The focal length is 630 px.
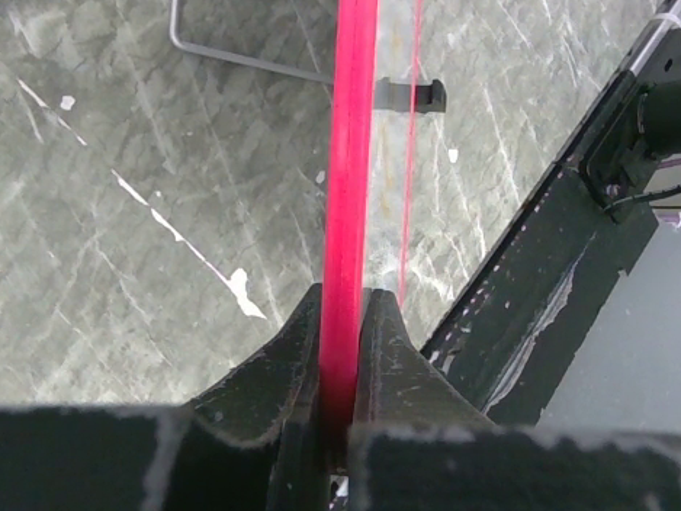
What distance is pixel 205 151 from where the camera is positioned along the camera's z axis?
0.342 m

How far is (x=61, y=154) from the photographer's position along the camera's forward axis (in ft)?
1.005

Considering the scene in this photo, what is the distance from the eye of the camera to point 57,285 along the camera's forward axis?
309 mm

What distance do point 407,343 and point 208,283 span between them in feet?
0.837

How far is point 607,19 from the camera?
1.689ft

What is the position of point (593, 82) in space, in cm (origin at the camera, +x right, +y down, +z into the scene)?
(21.2, -14.6, 50.7)

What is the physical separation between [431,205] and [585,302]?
177 millimetres

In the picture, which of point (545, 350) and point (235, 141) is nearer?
point (235, 141)

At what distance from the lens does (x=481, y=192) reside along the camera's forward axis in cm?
44.6

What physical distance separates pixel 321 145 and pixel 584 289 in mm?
262

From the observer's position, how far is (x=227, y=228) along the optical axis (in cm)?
35.0

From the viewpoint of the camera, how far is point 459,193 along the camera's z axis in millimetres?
436

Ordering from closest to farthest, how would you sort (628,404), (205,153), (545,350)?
1. (205,153)
2. (545,350)
3. (628,404)

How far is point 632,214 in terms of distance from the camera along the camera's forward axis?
21.02 inches

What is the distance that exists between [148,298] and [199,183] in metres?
0.066

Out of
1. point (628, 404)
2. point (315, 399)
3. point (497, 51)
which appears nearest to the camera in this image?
point (315, 399)

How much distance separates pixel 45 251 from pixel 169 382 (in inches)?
3.58

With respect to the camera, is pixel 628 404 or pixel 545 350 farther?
pixel 628 404

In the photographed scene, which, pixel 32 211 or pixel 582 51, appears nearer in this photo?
pixel 32 211

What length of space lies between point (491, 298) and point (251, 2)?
0.257 metres

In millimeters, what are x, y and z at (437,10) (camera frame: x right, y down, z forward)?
(67, -167, 417)

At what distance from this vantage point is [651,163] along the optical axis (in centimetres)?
53.4

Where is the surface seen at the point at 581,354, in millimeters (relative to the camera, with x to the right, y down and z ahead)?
(198, 81, 506)
